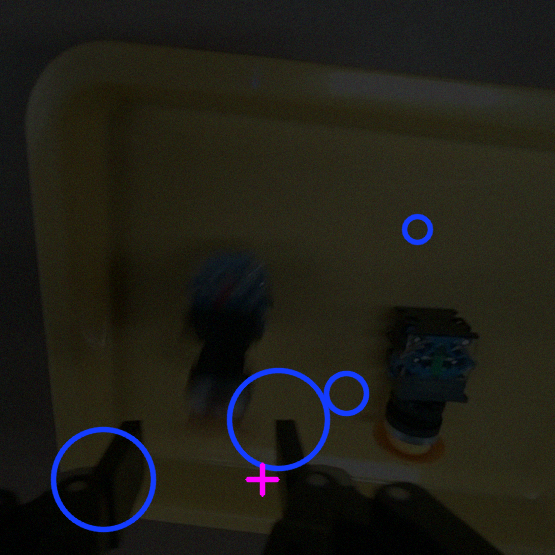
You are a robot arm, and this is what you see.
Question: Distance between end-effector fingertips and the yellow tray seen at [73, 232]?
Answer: Roughly 11.4 cm

